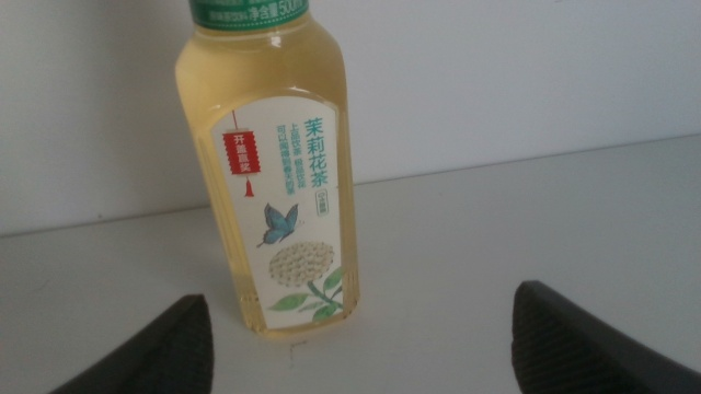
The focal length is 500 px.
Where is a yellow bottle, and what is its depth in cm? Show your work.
Pixel: (279, 187)
Edge pixels: (203, 171), (350, 161)
Size in pixels = sqrt((350 - 203)^2 + (171 - 161)^2) = 147 px
Real size ≈ 6.3 cm
Distance from the camera = focal length * real size / size in pixels = 500 * 6.3 / 147 = 21.4 cm
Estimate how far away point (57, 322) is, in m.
0.273
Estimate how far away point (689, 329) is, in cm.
24.3
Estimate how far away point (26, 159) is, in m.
0.300
